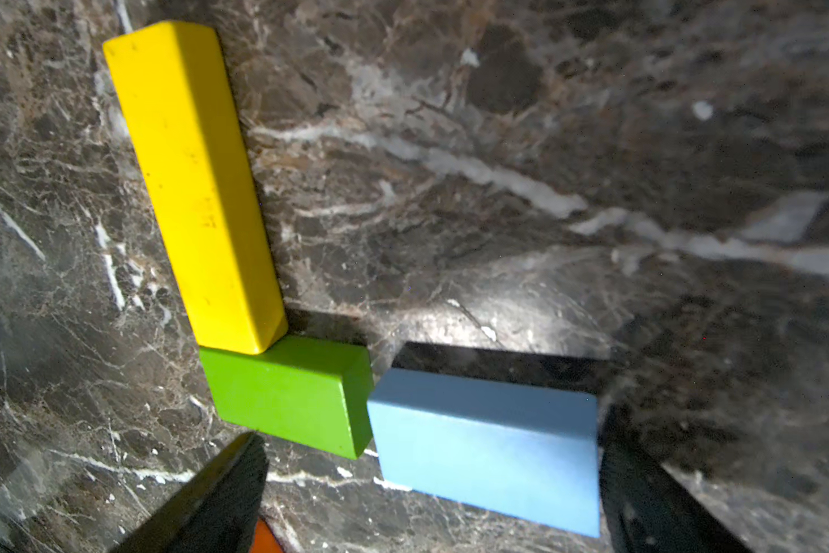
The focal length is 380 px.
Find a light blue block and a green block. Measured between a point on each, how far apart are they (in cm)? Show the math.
Light blue block: at (493, 446), depth ≈ 9.3 cm
Green block: at (293, 392), depth ≈ 11.6 cm
Difference in the image plane ≈ 5.7 cm
Depth difference = 11.6 − 9.3 = 2.3 cm
Straight-line distance = √(difference in the image plane² + depth difference²) = √(5.7² + 2.3²) = 6.1 cm
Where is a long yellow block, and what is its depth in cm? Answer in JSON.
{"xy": [165, 61], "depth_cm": 9.6}
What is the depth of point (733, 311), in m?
0.077
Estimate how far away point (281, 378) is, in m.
0.116
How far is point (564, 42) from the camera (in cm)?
7.4
